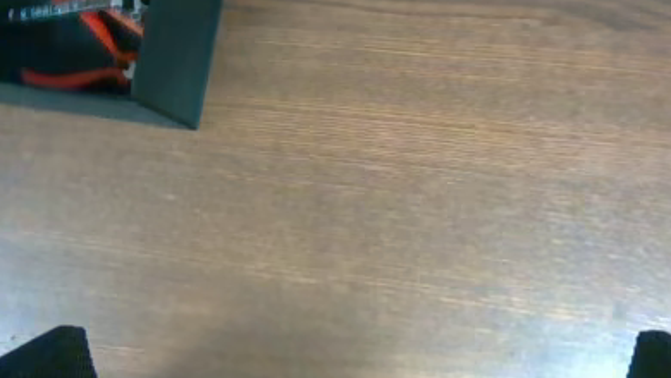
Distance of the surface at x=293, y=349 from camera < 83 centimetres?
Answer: Yes.
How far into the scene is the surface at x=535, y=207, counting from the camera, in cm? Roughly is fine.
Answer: About 34 centimetres.
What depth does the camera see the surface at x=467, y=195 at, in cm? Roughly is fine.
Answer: About 35 centimetres.
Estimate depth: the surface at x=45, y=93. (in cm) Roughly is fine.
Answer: About 32 centimetres.
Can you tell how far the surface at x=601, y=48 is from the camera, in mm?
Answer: About 343 millimetres.
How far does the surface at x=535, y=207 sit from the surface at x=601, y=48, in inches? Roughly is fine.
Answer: About 4 inches.
